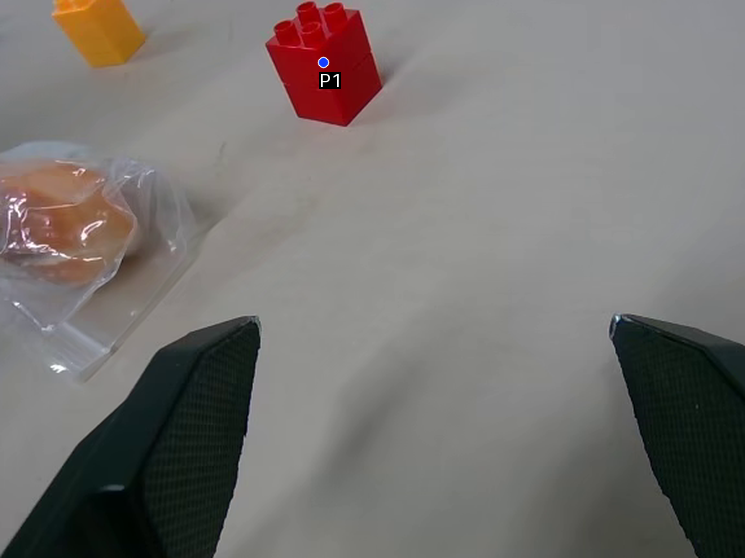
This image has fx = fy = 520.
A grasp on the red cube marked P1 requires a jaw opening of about 4.1 centimetres.
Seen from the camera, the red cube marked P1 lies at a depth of 20.8 centimetres.
